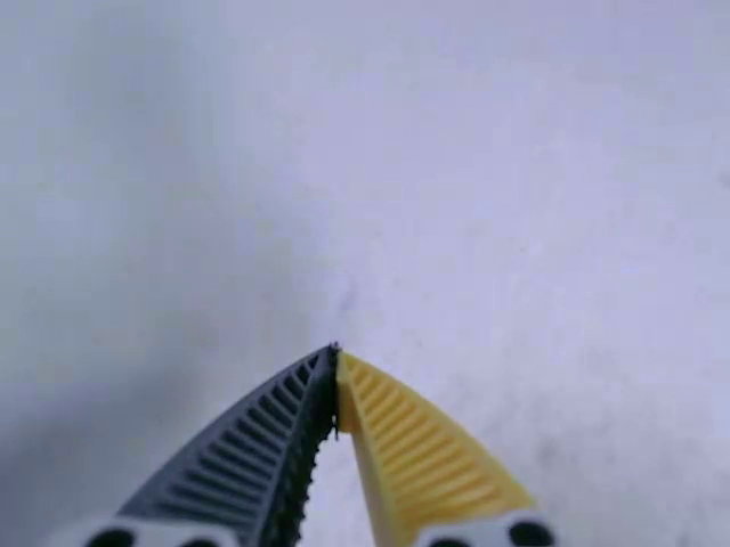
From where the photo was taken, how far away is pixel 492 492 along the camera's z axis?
0.279 ft

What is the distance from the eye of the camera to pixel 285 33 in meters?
0.18

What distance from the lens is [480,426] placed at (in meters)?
0.16

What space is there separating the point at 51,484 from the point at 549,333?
153 mm

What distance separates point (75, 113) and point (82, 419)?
97mm

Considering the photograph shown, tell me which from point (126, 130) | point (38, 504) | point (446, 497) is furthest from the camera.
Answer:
point (126, 130)

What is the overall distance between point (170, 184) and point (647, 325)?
162 mm

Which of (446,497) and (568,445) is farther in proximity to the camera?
(568,445)

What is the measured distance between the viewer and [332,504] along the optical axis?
5.74 inches

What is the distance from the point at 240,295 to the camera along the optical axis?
16.0 cm

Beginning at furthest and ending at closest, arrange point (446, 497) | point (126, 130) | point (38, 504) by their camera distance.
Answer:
point (126, 130) → point (38, 504) → point (446, 497)

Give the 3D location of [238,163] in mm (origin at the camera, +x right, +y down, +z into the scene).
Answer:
(-37, -34, 170)

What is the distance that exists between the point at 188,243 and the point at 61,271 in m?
0.04

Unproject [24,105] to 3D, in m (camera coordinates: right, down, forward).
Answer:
(-0.106, -0.052, 0.168)

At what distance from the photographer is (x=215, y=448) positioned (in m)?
0.09

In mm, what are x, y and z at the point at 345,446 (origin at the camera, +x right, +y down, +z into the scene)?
(-2, 52, 150)

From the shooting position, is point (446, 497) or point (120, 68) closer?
point (446, 497)

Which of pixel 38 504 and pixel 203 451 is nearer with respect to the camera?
pixel 203 451

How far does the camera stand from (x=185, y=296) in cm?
15.9

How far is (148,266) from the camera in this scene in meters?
0.16

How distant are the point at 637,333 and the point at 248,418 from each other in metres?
0.13

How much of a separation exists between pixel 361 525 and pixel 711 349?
12.7 cm

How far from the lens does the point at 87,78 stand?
0.17 metres
